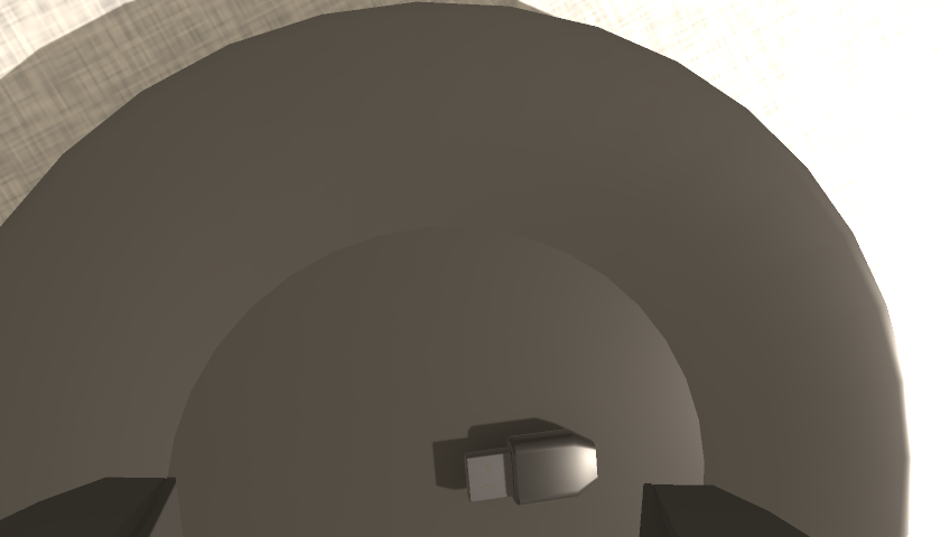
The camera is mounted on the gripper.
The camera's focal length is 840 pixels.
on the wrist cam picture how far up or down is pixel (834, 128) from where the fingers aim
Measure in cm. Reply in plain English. That's 2.9 centimeters up, gripper frame.
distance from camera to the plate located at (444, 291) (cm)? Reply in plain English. The plate sits about 21.7 centimeters away.
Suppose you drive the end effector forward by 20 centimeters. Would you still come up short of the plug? nope
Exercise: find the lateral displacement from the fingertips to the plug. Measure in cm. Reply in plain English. Something like 2.3 centimeters to the right.
